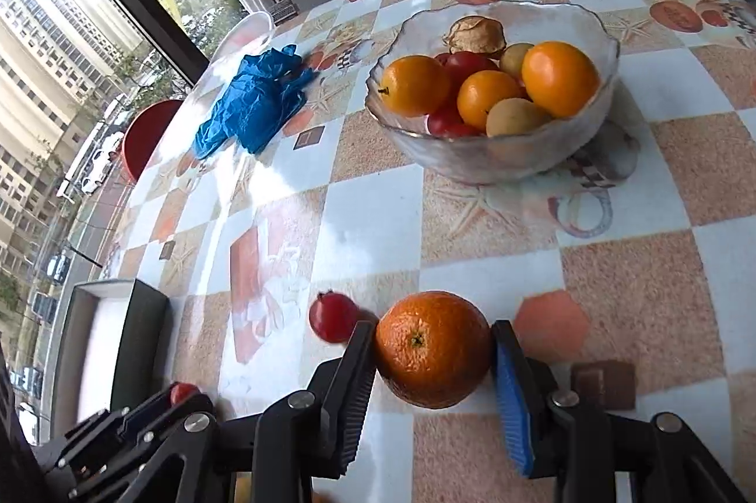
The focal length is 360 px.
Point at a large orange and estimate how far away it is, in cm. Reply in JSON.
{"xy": [432, 339], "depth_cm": 9.6}
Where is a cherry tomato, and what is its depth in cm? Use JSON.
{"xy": [461, 66], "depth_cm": 17.0}
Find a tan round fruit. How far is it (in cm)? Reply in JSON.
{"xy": [509, 116], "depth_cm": 13.2}
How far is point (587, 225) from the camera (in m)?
0.146
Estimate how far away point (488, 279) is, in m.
0.151
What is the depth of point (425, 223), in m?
0.176
